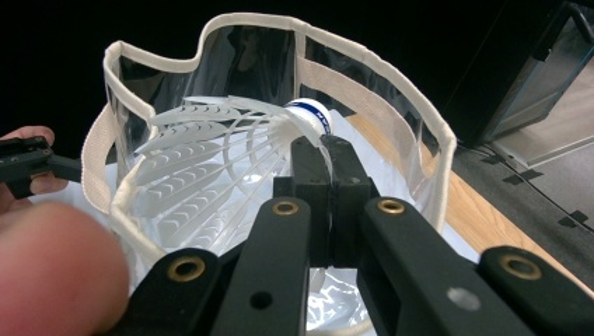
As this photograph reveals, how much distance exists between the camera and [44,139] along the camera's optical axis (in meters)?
0.296

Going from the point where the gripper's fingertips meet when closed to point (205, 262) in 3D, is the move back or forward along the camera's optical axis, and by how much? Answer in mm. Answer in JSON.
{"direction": "back", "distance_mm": 51}

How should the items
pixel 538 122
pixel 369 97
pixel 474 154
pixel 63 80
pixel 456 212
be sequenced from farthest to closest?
pixel 538 122 > pixel 474 154 > pixel 63 80 > pixel 456 212 > pixel 369 97

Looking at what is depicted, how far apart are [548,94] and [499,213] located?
1.552 m

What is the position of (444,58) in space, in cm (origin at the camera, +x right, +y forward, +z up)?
(59.8, 122.2, 44.3)

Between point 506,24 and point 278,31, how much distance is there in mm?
1161

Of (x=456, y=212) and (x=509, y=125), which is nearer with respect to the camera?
(x=456, y=212)

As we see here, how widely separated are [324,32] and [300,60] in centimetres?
4.4

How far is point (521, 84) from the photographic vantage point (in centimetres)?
125.8

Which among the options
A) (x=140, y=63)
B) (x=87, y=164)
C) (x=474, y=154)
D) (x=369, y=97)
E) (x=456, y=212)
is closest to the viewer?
(x=87, y=164)

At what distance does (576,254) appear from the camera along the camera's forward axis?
1.139 metres

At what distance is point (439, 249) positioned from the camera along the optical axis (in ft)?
0.198

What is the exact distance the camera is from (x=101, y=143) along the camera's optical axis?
22.2 cm

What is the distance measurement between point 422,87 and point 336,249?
1415 millimetres

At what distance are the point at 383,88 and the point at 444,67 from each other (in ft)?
3.843

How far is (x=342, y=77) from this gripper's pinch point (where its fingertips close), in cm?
19.1

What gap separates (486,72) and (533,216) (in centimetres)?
62.7

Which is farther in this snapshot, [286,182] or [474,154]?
[474,154]

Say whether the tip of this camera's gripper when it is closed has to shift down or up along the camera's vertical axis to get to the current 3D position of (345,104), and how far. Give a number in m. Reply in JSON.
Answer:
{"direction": "up", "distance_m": 0.068}

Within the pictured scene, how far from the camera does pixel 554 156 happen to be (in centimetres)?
153.3

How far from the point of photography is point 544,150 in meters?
1.565

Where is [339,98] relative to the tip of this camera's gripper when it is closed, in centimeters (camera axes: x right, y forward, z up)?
(3.2, 17.8, 7.2)

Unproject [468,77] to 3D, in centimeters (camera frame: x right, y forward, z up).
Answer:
(69.7, 122.6, 36.5)

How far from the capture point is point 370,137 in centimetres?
49.6

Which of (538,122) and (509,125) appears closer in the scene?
(509,125)

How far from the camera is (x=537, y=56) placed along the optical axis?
44.78 inches

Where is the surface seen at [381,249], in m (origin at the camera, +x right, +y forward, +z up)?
(0.018, 0.066, -0.018)
